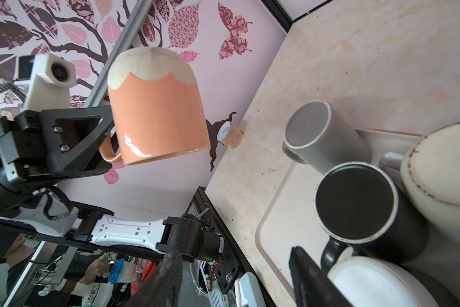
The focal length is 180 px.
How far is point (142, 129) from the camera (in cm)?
15.3
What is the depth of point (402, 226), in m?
0.158
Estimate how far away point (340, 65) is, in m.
0.412
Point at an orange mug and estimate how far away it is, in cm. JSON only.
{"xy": [157, 108], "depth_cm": 15.5}
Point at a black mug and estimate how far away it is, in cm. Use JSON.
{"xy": [367, 215], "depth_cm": 16.8}
